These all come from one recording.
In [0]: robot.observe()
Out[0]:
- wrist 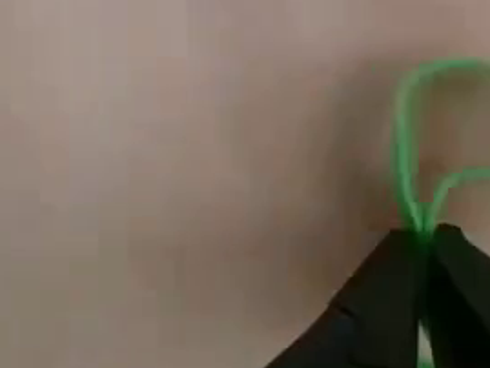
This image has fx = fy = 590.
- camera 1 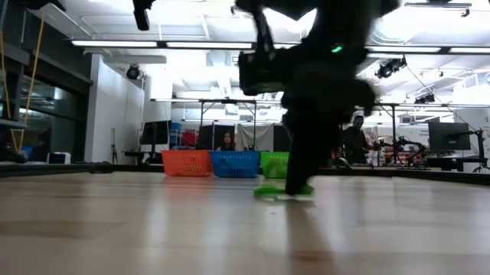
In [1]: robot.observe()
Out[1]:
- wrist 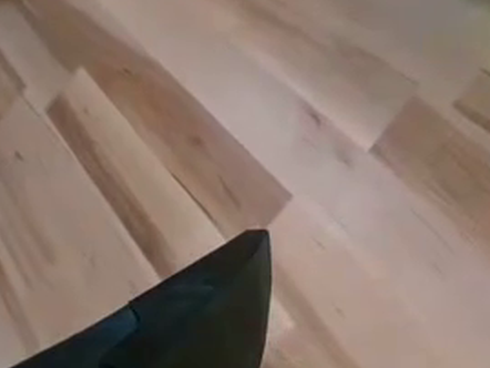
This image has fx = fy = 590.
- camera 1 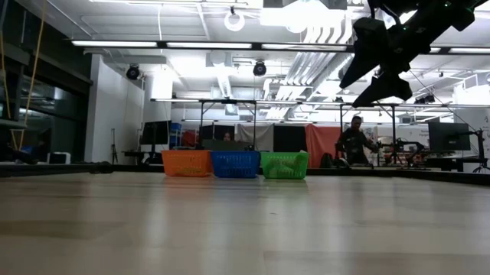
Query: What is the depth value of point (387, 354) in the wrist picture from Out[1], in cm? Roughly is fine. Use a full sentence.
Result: In camera coordinates, point (387, 354) in the wrist picture from Out[1] has a depth of 27 centimeters.
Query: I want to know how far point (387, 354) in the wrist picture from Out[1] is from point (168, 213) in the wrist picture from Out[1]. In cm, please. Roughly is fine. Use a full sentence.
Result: The distance from point (387, 354) in the wrist picture from Out[1] to point (168, 213) in the wrist picture from Out[1] is 17 centimeters.
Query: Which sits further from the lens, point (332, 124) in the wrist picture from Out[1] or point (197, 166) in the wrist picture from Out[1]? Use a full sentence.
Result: Between point (197, 166) in the wrist picture from Out[1] and point (332, 124) in the wrist picture from Out[1], the object deeper in the scene is point (197, 166) in the wrist picture from Out[1].
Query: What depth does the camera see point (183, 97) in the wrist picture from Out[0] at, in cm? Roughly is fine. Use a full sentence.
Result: The z-distance from the camera to point (183, 97) in the wrist picture from Out[0] is 12 centimeters.
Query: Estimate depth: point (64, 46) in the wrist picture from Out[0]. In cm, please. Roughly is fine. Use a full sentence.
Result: The camera sees point (64, 46) in the wrist picture from Out[0] at a depth of 12 centimeters.
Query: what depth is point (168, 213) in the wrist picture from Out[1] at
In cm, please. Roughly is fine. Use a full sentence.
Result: Point (168, 213) in the wrist picture from Out[1] has a depth from the camera of 38 centimeters.
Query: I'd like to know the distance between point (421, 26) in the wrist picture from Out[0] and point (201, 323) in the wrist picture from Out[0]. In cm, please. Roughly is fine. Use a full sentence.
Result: Point (421, 26) in the wrist picture from Out[0] and point (201, 323) in the wrist picture from Out[0] are 7 centimeters apart.
